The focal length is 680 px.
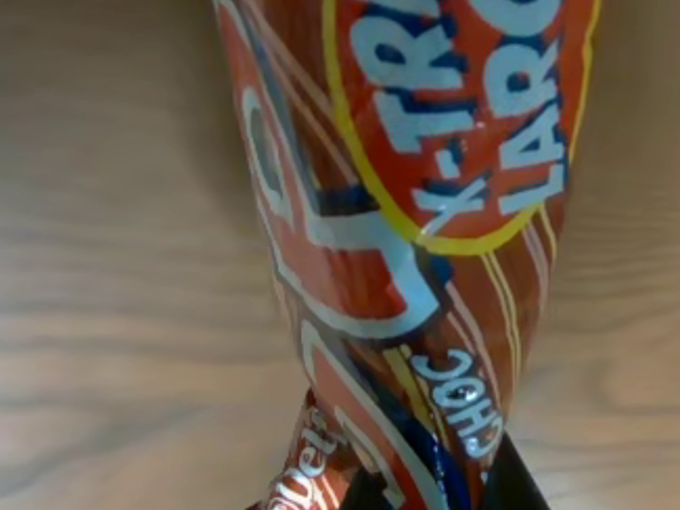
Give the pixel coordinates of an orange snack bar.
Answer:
(415, 184)

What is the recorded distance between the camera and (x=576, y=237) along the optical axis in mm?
260

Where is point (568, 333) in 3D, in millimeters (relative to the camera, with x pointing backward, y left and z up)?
(-286, -100, -34)

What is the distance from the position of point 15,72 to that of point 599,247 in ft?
0.731

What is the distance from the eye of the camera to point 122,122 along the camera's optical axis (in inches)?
5.67

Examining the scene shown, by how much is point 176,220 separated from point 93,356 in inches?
1.41

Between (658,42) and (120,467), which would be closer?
(120,467)

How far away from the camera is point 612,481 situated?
38.5 centimetres

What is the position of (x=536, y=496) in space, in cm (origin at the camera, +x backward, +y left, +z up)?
(-7.3, -2.2, -2.7)

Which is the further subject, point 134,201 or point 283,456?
point 283,456

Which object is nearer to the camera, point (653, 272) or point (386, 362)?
point (386, 362)

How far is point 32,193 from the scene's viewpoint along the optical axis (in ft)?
0.460

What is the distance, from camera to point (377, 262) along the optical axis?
0.071 meters

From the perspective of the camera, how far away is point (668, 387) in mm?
383

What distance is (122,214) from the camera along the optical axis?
0.152 m

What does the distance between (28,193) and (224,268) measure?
4.8cm

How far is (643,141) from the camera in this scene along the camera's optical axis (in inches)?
10.31

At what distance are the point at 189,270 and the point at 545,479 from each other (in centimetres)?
23.7
